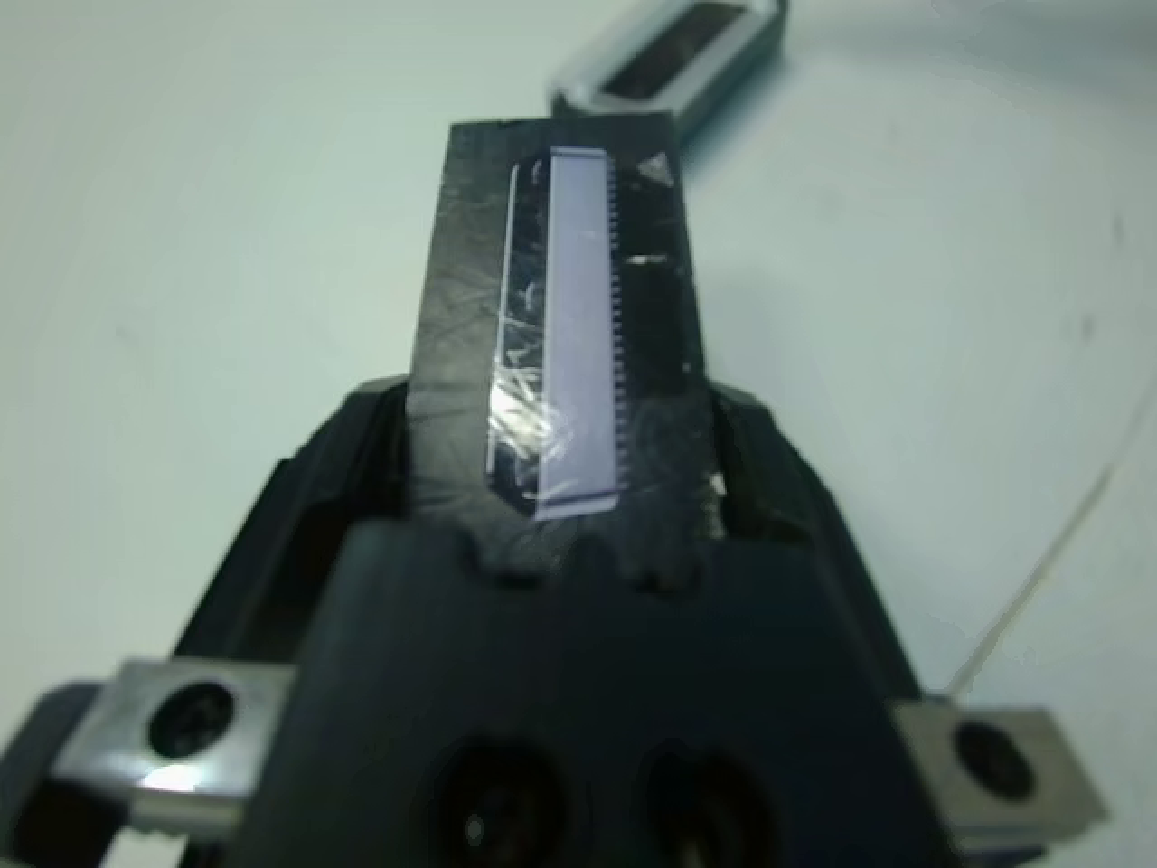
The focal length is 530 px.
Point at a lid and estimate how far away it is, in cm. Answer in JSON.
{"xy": [559, 344], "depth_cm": 9.7}
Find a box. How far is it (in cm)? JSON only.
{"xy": [678, 46], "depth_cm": 20.5}
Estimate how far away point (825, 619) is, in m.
0.052
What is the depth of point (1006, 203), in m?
0.175
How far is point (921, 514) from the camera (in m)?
0.129
